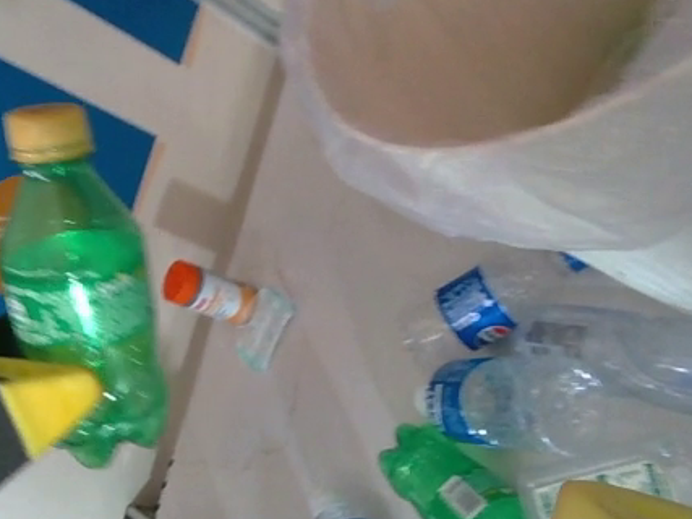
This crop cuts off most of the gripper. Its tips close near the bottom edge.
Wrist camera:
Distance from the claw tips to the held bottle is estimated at 17.5 centimetres.
